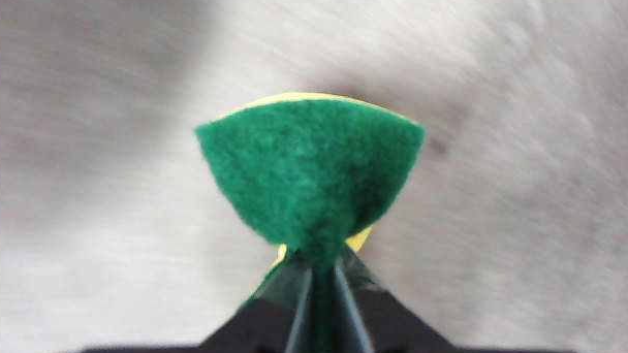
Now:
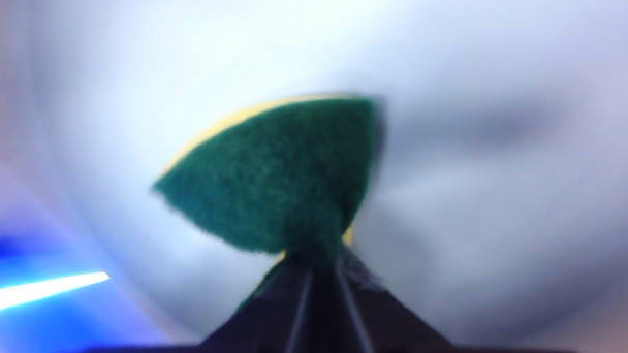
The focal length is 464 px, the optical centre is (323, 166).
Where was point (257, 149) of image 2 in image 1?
moved
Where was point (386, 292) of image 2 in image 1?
on the gripper
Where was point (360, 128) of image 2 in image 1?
moved
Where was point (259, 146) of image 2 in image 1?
moved
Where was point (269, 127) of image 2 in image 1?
moved
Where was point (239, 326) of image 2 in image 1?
on the gripper
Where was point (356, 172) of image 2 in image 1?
moved
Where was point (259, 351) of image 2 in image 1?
on the gripper
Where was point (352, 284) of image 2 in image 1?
on the gripper
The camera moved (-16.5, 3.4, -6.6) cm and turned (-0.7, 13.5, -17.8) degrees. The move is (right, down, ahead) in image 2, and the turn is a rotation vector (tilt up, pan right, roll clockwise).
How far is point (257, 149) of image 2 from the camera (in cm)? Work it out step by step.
Same point in image 1: it moved, so can't triangulate
Estimated depth: about 14.0 cm
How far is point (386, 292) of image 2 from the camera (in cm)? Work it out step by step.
Same point in image 1: it moves with the camera, so can't triangulate
Estimated depth: about 10.1 cm
